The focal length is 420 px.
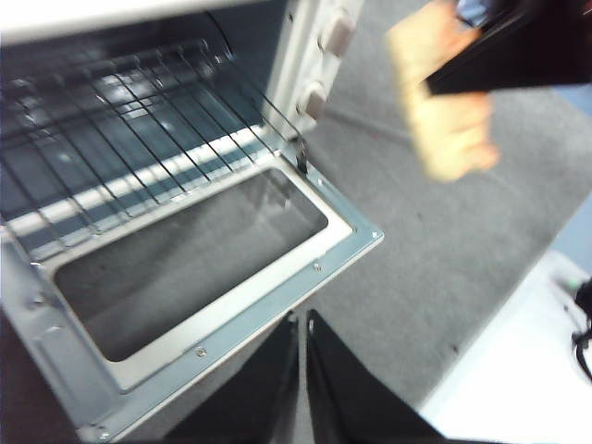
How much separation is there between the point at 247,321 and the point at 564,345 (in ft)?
1.15

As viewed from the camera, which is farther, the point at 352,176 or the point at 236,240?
the point at 352,176

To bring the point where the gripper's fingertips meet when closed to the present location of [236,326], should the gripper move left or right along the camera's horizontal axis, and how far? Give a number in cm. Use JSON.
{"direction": "left", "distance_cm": 5.1}

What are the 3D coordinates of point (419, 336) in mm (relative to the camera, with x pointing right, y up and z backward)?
(112, -109, -404)

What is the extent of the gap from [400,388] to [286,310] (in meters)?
0.13

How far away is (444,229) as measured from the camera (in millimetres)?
504

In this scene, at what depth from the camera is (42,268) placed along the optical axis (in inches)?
11.91

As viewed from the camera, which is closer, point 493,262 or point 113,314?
point 113,314

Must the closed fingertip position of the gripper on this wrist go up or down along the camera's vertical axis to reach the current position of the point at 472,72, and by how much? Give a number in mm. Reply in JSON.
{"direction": "up", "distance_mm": 105}

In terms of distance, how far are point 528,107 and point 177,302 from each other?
70.1 cm

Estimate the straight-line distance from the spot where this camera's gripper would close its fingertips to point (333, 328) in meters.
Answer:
0.27

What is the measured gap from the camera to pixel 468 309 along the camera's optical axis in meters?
0.44

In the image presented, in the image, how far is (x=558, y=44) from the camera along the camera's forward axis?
0.623ft

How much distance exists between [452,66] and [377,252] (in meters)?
0.27

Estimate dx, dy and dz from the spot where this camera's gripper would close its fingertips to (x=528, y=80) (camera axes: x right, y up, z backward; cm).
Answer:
(10.7, 9.8, -8.0)

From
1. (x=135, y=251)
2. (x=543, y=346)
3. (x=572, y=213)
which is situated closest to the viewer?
(x=135, y=251)

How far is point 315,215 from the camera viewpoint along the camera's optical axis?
0.46 meters

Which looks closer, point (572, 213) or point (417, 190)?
point (417, 190)

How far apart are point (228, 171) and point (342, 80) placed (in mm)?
284

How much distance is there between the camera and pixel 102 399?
0.26m

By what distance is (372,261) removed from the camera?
0.44 metres

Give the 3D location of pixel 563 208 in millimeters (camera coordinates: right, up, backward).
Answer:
(370, 20, -600)

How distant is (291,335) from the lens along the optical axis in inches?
4.01

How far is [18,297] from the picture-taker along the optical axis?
28.2cm

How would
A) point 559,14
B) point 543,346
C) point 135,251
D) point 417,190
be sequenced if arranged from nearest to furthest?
point 559,14 → point 135,251 → point 543,346 → point 417,190

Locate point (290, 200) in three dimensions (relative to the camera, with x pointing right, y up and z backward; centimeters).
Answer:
(-1.3, 2.4, -46.0)

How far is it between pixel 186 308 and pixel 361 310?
16.2cm
